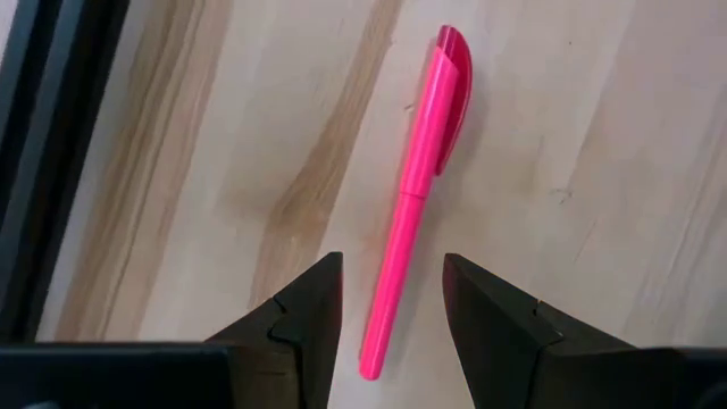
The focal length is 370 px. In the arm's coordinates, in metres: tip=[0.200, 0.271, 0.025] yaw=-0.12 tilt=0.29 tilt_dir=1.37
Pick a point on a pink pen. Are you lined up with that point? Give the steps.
Pink pen: pixel (415, 195)
Where the gripper would land: (390, 252)
Error right in the image ≈ 0.009 m
Error up in the image ≈ 0.022 m
Image right, in the arm's axes = (cos(yaw), sin(yaw)) = (cos(-0.12), sin(-0.12)) = (0.993, -0.120)
Image up, in the arm's axes = (-sin(yaw), cos(yaw)) = (0.120, 0.993)
Move = error right × image right + error up × image up = 0.009 × (0.993, -0.120) + 0.022 × (0.120, 0.993) = (0.012, 0.021) m
Goal = tip + move = (0.200, 0.271) + (0.012, 0.021) = (0.212, 0.292) m
Length of the move = √(0.012² + 0.021²) = 0.024 m
Lined up (within 0.02 m)? 0.024 ≥ 0.02, so no
